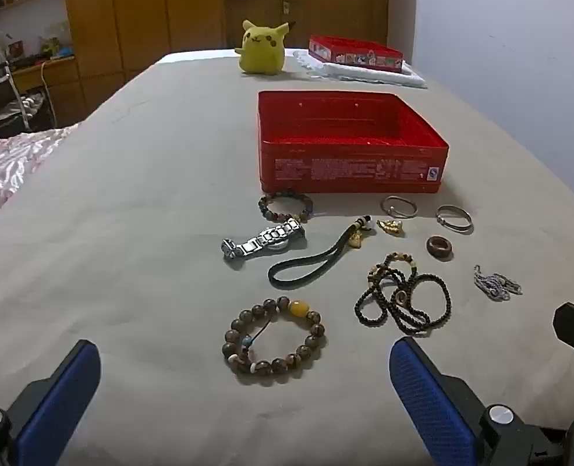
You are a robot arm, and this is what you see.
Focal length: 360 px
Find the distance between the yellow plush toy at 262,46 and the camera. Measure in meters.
0.871 meters.

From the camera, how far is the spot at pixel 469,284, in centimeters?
32.5 centimeters.

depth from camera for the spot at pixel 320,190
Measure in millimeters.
446 millimeters.

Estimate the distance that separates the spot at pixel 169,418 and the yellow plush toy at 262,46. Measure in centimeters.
91.2 centimeters.

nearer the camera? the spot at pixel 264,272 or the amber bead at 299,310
The amber bead at 299,310.

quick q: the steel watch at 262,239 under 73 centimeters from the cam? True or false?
True.

